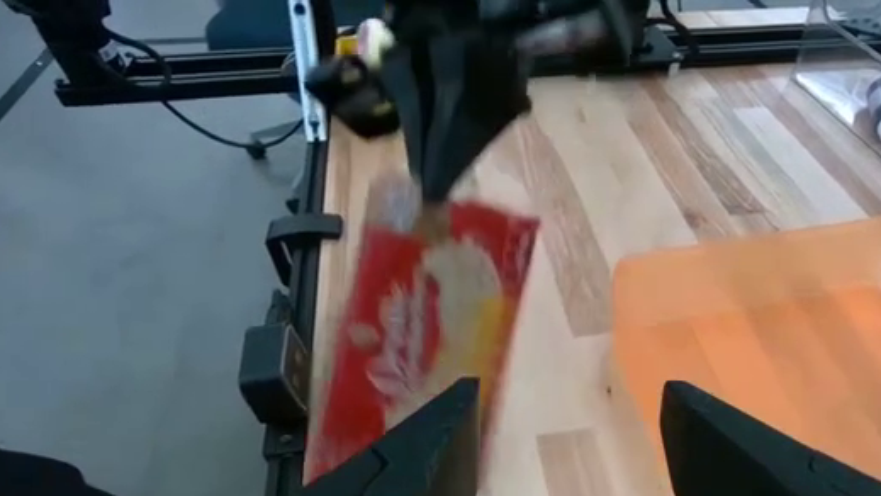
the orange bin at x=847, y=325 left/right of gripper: Right.
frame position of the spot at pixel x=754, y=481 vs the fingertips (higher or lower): Lower.
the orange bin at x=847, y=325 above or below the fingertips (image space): Above.
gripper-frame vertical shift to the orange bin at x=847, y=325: 10.3 cm down.
